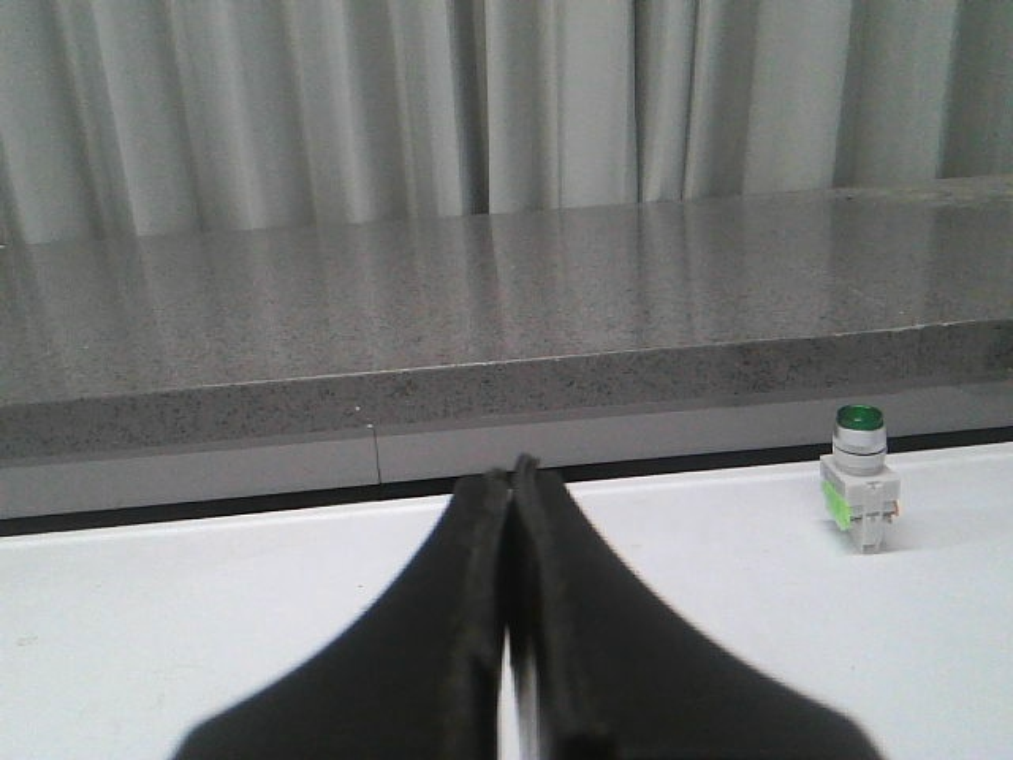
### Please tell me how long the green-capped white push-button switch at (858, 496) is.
0.086 meters

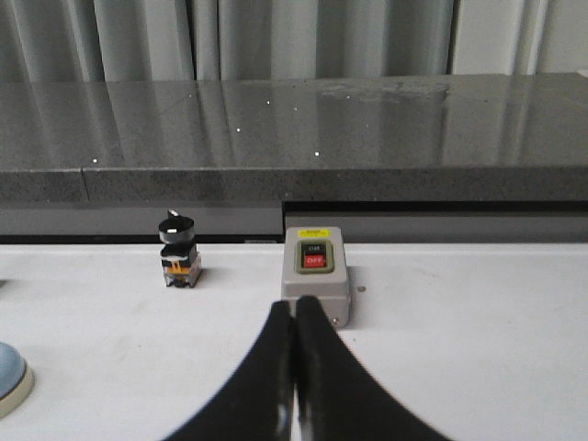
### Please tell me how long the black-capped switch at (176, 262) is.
0.076 meters

